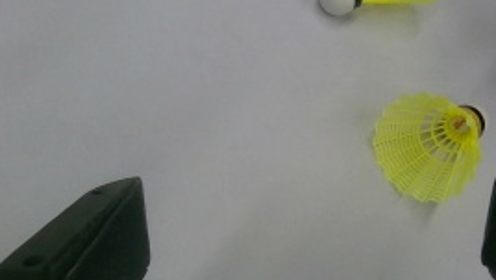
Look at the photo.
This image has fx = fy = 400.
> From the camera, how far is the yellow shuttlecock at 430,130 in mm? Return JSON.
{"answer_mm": 261}
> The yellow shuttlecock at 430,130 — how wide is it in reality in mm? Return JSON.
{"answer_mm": 61}
